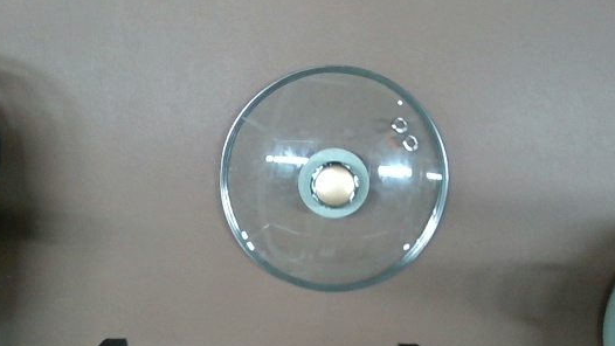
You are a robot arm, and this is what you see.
The lid near [336, 168]: how wide?
A: 53.0cm
B: 24.4cm
B
How far back from the lens is the lid near [336, 168]?
A: 44.2cm
B: 94.4cm
A
